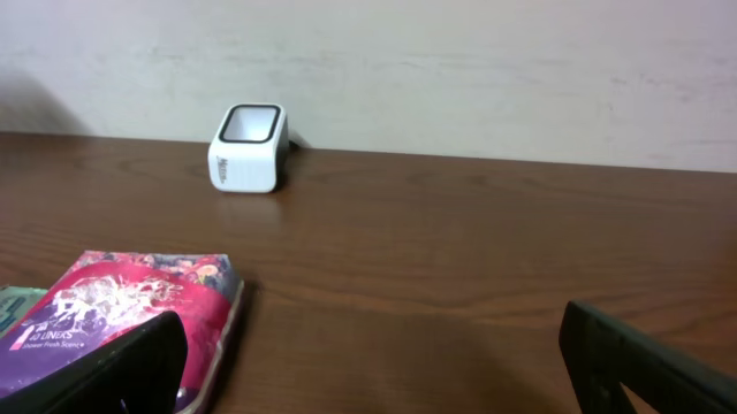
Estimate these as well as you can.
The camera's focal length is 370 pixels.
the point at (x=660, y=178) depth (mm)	546
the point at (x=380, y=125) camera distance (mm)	601
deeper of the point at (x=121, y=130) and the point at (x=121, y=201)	point at (x=121, y=130)
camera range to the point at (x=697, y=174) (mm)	558
